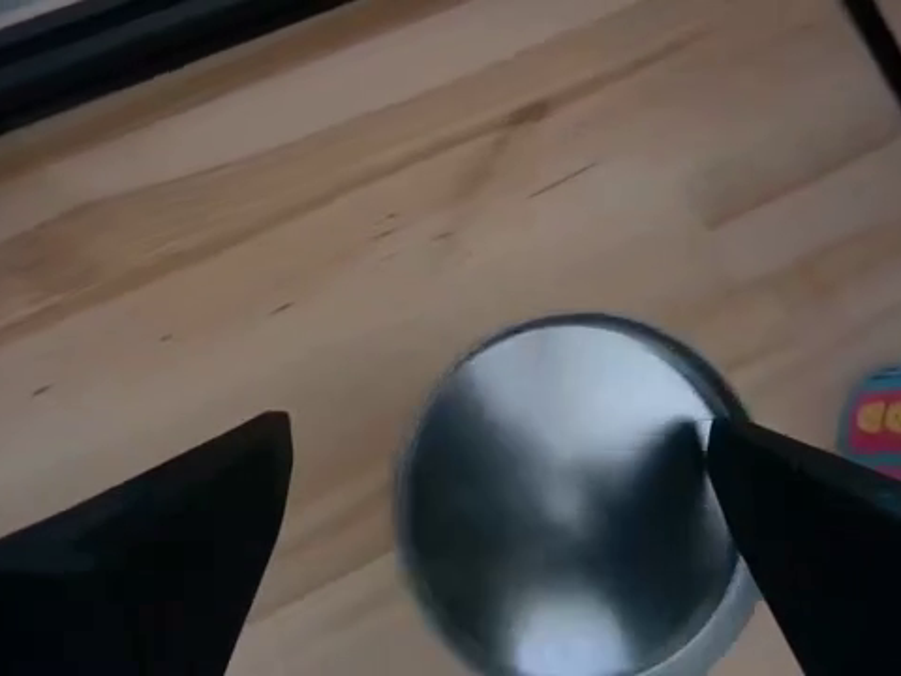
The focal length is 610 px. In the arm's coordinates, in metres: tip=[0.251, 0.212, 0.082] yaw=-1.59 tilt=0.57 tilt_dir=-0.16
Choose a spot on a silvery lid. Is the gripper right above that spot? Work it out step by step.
Silvery lid: at (577, 477)
Going straight down, the gripper lands at: (514, 449)
Offset right in the picture ≈ 0.010 m
Offset up in the picture ≈ -0.006 m
Picture right, in the arm's axes = (cos(yaw), sin(yaw)) = (cos(-1.59), sin(-1.59)) = (-0.019, -1.000)
Picture up, in the arm's axes = (-sin(yaw), cos(yaw)) = (1.000, -0.019)
Move = offset right * picture right + offset up * picture up = 0.010 * (-0.019, -1.000) + (-0.006) * (1.000, -0.019) = (-0.006, -0.010) m
Goal = tip + move = (0.251, 0.212) + (-0.006, -0.010) = (0.245, 0.202) m
Distance to move = sqrt((-0.006)^2 + (-0.010)^2) = 0.012 m
Lined up (within 0.02 m)? 0.012 < 0.02, so yes
